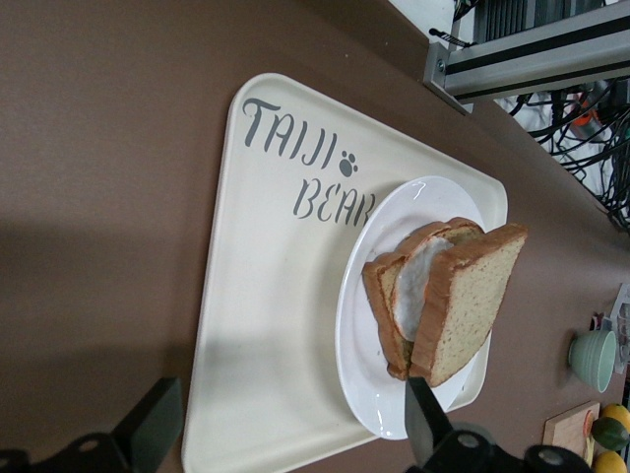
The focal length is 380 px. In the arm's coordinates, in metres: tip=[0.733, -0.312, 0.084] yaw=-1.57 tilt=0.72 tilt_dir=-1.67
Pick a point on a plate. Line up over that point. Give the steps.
Plate: at (364, 366)
Where the gripper would land: (207, 330)
Offset right in the image ≈ 0.136 m
Offset up in the image ≈ -0.069 m
Image right, in the arm's axes = (cos(yaw), sin(yaw)) = (cos(-1.57), sin(-1.57)) = (0.001, -1.000)
Image up, in the arm's axes = (-sin(yaw), cos(yaw)) = (1.000, 0.001)
Move = offset right × image right + offset up × image up = 0.136 × (0.001, -1.000) + (-0.069) × (1.000, 0.001) = (-0.069, -0.136) m
Goal = tip + move = (0.733, -0.312) + (-0.069, -0.136) = (0.664, -0.448) m
Length of the move = √((-0.069)² + (-0.136)²) = 0.153 m
Lined up already (within 0.02 m)? 0.153 ≥ 0.02, so no
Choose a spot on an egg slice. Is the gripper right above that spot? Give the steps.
Egg slice: at (409, 286)
Where the gripper would land: (207, 330)
Offset right in the image ≈ 0.161 m
Offset up in the image ≈ 0.001 m
Image right, in the arm's axes = (cos(yaw), sin(yaw)) = (cos(-1.57), sin(-1.57)) = (0.001, -1.000)
Image up, in the arm's axes = (-sin(yaw), cos(yaw)) = (1.000, 0.001)
Move = offset right × image right + offset up × image up = 0.161 × (0.001, -1.000) + 0.001 × (1.000, 0.001) = (0.001, -0.161) m
Goal = tip + move = (0.733, -0.312) + (0.001, -0.161) = (0.734, -0.473) m
Length of the move = √(0.001² + (-0.161)²) = 0.161 m
Lined up (within 0.02 m)? 0.161 ≥ 0.02, so no
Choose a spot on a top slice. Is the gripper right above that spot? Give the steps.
Top slice: at (472, 296)
Where the gripper would land: (207, 330)
Offset right in the image ≈ 0.188 m
Offset up in the image ≈ -0.004 m
Image right, in the arm's axes = (cos(yaw), sin(yaw)) = (cos(-1.57), sin(-1.57)) = (0.001, -1.000)
Image up, in the arm's axes = (-sin(yaw), cos(yaw)) = (1.000, 0.001)
Move = offset right × image right + offset up × image up = 0.188 × (0.001, -1.000) + (-0.004) × (1.000, 0.001) = (-0.004, -0.188) m
Goal = tip + move = (0.733, -0.312) + (-0.004, -0.188) = (0.729, -0.500) m
Length of the move = √((-0.004)² + (-0.188)²) = 0.188 m
Lined up (within 0.02 m)? 0.188 ≥ 0.02, so no
